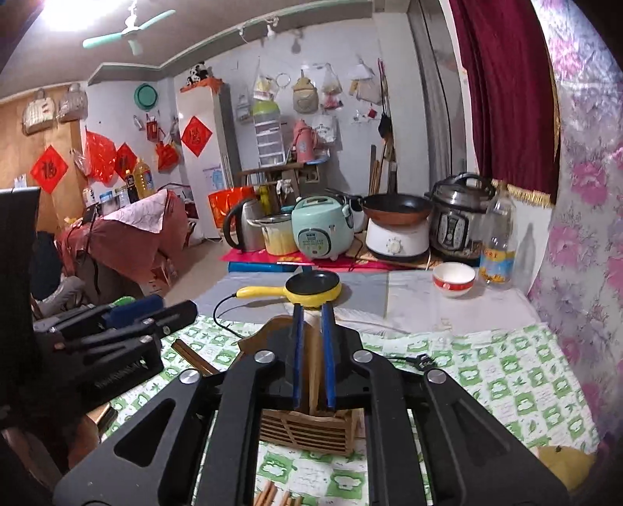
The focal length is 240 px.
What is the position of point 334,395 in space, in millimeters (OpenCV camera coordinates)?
(7, 46, 66)

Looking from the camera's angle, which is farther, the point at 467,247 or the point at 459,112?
the point at 459,112

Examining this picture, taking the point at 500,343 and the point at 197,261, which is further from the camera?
the point at 197,261

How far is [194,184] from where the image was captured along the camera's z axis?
235.5cm

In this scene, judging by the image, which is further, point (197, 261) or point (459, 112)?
point (197, 261)

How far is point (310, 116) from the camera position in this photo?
2.05 metres

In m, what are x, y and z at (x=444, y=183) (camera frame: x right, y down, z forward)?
(0.470, -0.234, 0.737)

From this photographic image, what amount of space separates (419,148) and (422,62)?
0.83m

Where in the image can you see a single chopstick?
[312, 373]

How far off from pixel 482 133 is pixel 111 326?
3.499 ft

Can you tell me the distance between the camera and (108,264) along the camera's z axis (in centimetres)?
111.5

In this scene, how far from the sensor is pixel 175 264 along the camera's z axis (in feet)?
6.32

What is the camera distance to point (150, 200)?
1465mm

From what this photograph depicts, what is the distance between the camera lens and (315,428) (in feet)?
0.67

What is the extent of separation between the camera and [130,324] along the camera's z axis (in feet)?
0.46

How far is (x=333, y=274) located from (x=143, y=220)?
1.46 meters

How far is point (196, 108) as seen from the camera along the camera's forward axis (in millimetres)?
1925

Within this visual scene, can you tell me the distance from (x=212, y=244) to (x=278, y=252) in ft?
6.21
